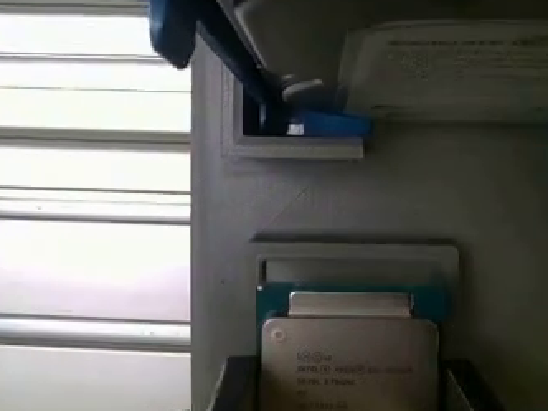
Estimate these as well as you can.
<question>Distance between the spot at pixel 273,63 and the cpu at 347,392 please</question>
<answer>8 centimeters</answer>
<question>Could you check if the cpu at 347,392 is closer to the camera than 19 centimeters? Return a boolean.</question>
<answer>true</answer>
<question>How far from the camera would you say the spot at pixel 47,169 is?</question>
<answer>20 centimeters</answer>
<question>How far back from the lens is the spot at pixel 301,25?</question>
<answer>6 centimeters</answer>
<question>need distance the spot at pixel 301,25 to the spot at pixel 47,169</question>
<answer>15 centimeters</answer>
